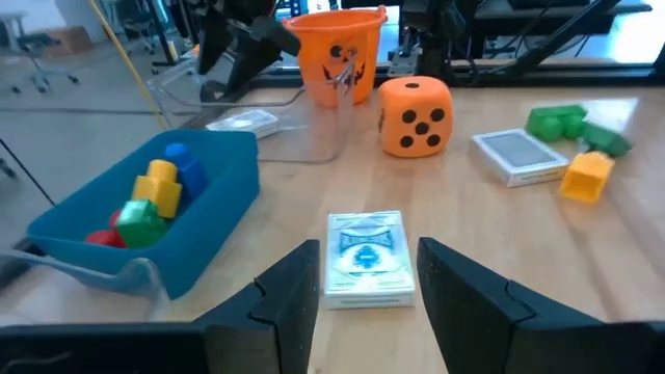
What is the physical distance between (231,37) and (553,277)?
46.2 centimetres

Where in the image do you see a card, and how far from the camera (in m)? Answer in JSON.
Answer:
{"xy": [365, 258], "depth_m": 0.268}

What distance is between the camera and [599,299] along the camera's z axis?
240mm

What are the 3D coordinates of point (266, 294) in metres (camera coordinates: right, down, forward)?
(-0.014, 0.021, 0.068)

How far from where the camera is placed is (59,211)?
0.939ft

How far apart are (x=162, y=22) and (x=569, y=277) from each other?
183.89 inches

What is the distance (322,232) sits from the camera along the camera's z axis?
326 mm

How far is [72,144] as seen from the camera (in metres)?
2.598

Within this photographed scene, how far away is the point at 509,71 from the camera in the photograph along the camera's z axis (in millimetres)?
583

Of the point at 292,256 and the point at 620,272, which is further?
the point at 620,272

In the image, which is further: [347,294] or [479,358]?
[347,294]

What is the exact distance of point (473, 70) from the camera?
60.7cm

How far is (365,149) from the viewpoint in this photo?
17.83 inches

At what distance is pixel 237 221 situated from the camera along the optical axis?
338 mm

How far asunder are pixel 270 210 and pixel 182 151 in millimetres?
117

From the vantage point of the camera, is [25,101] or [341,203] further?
[25,101]

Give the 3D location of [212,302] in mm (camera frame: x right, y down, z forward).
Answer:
(-98, 90, 269)

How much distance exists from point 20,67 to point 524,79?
18.529ft
